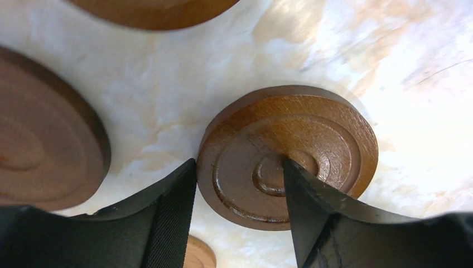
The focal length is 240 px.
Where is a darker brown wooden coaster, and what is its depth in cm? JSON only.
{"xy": [296, 122], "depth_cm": 12.9}
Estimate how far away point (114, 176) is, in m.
0.158
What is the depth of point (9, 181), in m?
0.145
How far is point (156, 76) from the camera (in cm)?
12.1
